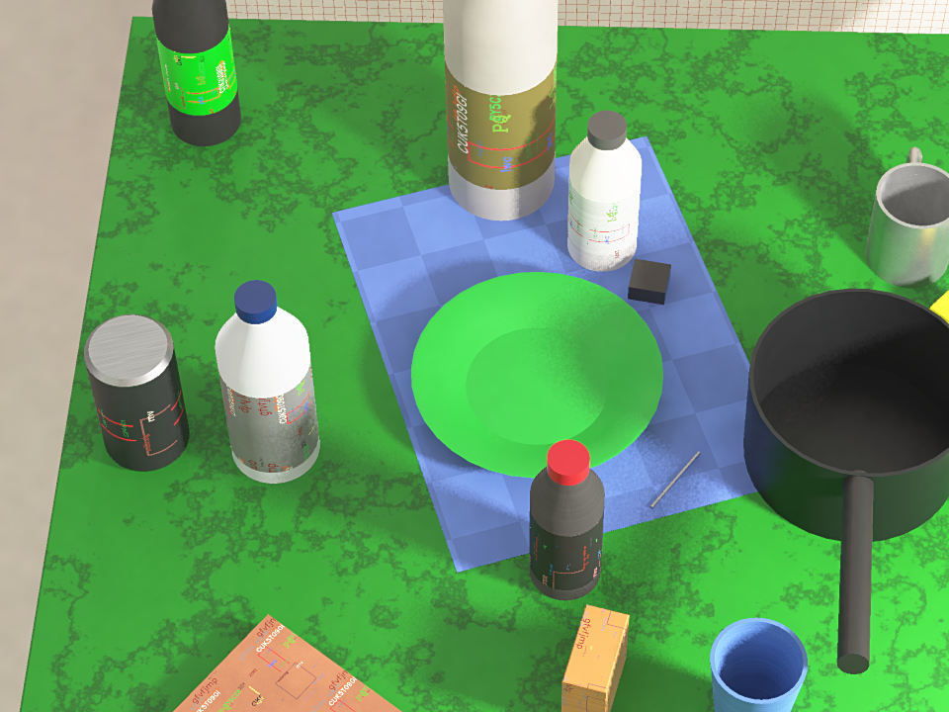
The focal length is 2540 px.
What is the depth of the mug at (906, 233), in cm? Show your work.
Physical span ≈ 11.1 cm
Opposite edges: (906, 156), (906, 287)
Apparent span = 287 − 156 = 131 px
Depth = focal length × physical span ÷ apparent span = 2540 × 11.1 ÷ 131 = 215.2 cm
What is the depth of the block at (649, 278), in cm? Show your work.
Physical span ≈ 3.3 cm
Opposite edges: (646, 300), (652, 261)
Apparent span = √((652 − 646)² + (300 − 261)²) = 39 px
Depth = focal length × physical span ÷ apparent span = 2540 × 3.3 ÷ 39 = 214.9 cm
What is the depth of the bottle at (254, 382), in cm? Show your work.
Physical span ≈ 6.6 cm
Opposite edges: (221, 387), (312, 375)
Apparent span = √((312 − 221)² + (387 − 375)²) = 92 px
Depth = focal length × physical span ÷ apparent span = 2540 × 6.6 ÷ 92 = 182.2 cm
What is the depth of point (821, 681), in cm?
184.1
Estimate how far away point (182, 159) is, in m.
2.13
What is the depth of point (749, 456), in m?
1.93
